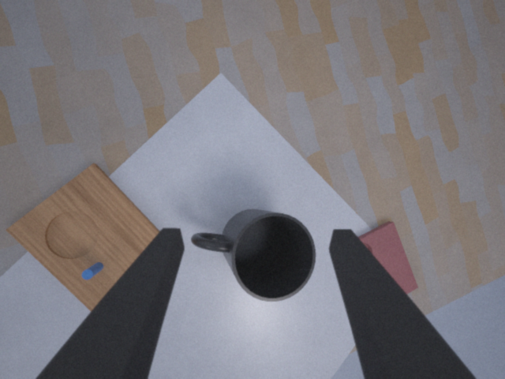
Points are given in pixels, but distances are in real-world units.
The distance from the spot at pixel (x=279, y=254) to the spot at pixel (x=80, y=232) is 22.9 cm.
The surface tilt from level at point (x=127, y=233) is 0 degrees.
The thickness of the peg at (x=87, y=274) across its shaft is 1.0 cm.
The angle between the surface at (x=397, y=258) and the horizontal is 0 degrees.
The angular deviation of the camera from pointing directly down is 13 degrees.
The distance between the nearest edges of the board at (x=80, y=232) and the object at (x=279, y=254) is 3.7 cm.
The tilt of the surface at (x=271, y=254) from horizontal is 1 degree.
